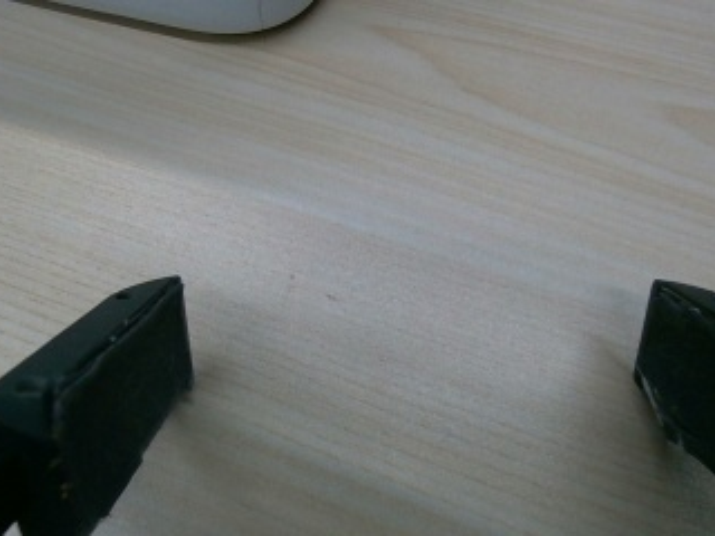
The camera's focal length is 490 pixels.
[request] For my depth test, please say which of the point at (503, 398) and the point at (439, 88) is the farther object. Answer in a sentence.
[reply] The point at (439, 88) lies farther out.
[request] For my depth test, please say which of the point at (521, 465) and the point at (211, 190) is the farther object. Answer in a sentence.
[reply] The point at (211, 190) lies farther out.
[request] For my depth test, please say which of the point at (204, 456) and the point at (3, 235) is the farther object. Answer in a sentence.
[reply] The point at (3, 235) lies farther out.
[request] How far away from the viewer does the point at (340, 59) sit in cm? Tell me briefly.
[reply] About 14.4 cm from the camera.
[request] How far from the point at (340, 59) is the point at (503, 398) in cm? Answer in a sentence.
[reply] They're about 10.6 cm apart.
